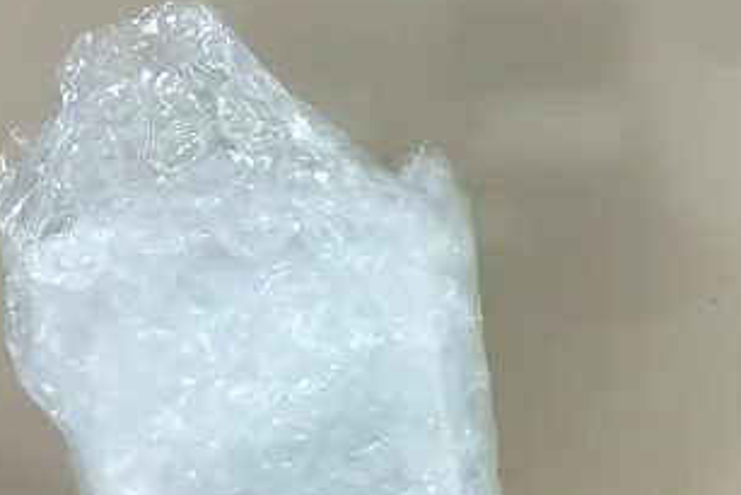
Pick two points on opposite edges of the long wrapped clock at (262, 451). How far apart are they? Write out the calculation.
Physical size ~ 5.4 cm
Edges: (80, 488), (490, 407)
Size in the image = sqrt((490 - 80)**2 + (488 - 407)**2) = 418 px
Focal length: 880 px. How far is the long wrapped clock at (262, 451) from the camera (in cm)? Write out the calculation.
Distance from the camera = focal length * physical size / size in the image = 880 * 5.4 / 418 = 11.4 cm
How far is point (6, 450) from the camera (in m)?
0.19
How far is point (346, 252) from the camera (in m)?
0.10
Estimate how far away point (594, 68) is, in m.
0.17
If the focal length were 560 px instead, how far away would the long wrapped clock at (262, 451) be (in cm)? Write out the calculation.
Distance from the camera = focal length * physical size / size in the image = 560 * 5.4 / 418 = 7.2 cm
